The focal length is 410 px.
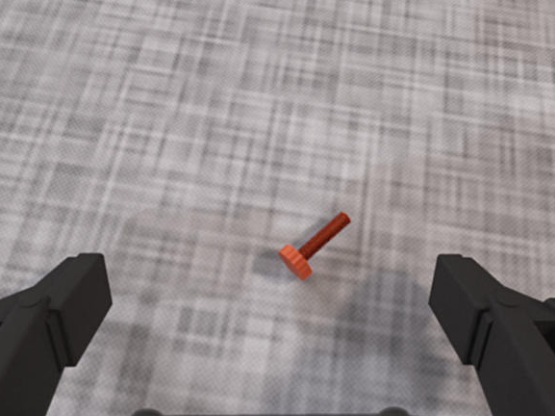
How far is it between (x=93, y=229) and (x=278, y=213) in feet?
0.201

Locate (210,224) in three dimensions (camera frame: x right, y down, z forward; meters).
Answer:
(-0.023, 0.006, 0.136)

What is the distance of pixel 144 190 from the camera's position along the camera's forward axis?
139 millimetres

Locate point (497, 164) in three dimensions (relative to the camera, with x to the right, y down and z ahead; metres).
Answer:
(0.080, -0.016, 0.146)

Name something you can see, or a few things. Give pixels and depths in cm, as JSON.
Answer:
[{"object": "bolt", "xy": [313, 246], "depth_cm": 12.6}]

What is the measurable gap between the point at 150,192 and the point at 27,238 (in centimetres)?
4.2

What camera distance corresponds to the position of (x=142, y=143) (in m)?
0.145

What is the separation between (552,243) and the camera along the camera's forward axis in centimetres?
13.7

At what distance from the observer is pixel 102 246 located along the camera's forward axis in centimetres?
13.3

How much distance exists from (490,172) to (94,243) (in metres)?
0.139

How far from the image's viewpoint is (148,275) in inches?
5.12

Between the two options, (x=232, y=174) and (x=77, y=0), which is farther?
(x=77, y=0)

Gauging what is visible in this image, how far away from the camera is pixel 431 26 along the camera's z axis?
0.165m

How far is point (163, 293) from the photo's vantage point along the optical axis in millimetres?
128

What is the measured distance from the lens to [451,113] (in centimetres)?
15.2

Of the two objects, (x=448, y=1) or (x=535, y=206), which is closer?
(x=535, y=206)

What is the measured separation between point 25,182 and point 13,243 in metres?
0.021
